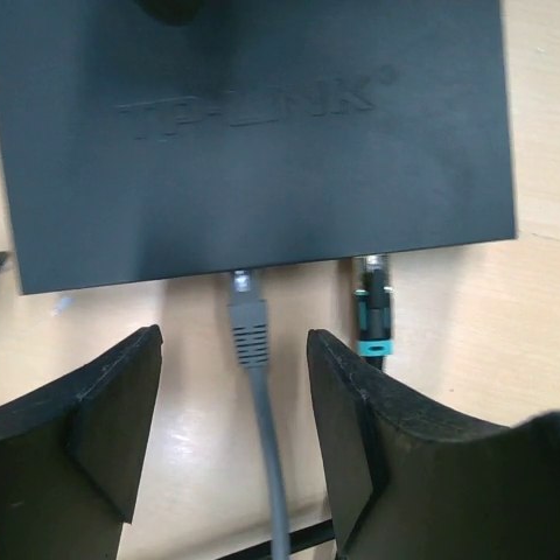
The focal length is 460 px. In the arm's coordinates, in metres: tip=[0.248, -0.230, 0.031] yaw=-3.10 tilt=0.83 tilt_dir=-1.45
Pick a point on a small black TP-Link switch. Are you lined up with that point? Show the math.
Small black TP-Link switch: at (249, 128)
Going straight down, the gripper lands at: (235, 334)
Offset right in the image ≈ 0.006 m
Offset up in the image ≈ 0.064 m
Image right, in the arm's axes = (cos(yaw), sin(yaw)) = (cos(-3.10), sin(-3.10)) = (-0.999, -0.042)
Image up, in the arm's axes = (-sin(yaw), cos(yaw)) = (0.042, -0.999)
Move = offset right × image right + offset up × image up = 0.006 × (-0.999, -0.042) + 0.064 × (0.042, -0.999) = (-0.003, -0.064) m
New position = tip + move = (0.248, -0.230) + (-0.003, -0.064) = (0.245, -0.294) m
Distance to move = √((-0.003)² + (-0.064)²) = 0.064 m
Lined up (within 0.02 m)? 0.064 ≥ 0.02, so no
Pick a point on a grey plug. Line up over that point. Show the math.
Grey plug: at (249, 317)
Going straight down, the gripper lands at: (235, 334)
Offset right in the image ≈ 0.004 m
Offset up in the image ≈ 0.006 m
Image right, in the arm's axes = (cos(yaw), sin(yaw)) = (cos(-3.10), sin(-3.10)) = (-0.999, -0.042)
Image up, in the arm's axes = (-sin(yaw), cos(yaw)) = (0.042, -0.999)
Move = offset right × image right + offset up × image up = 0.004 × (-0.999, -0.042) + 0.006 × (0.042, -0.999) = (-0.004, -0.006) m
New position = tip + move = (0.248, -0.230) + (-0.004, -0.006) = (0.244, -0.236) m
Distance to move = √((-0.004)² + (-0.006)²) = 0.007 m
Lined up already (within 0.02 m)? 0.007 < 0.02, so yes
